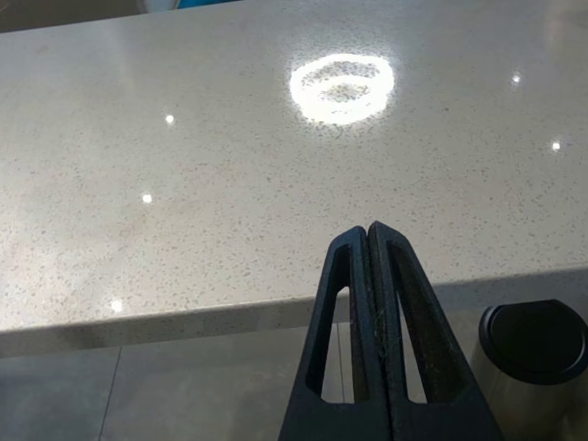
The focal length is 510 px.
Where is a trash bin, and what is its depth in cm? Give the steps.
Location: (534, 332)
Edges: (494, 382), (587, 366)
Apparent size = sqrt((587 - 494)^2 + (382 - 366)^2) = 94 px
Actual size ≈ 16.4 cm
Distance = focal length * actual size / apparent size = 510 * 16.4 / 94 = 89.0 cm
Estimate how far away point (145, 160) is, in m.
0.54
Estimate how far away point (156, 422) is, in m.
1.23
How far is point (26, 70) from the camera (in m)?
0.71
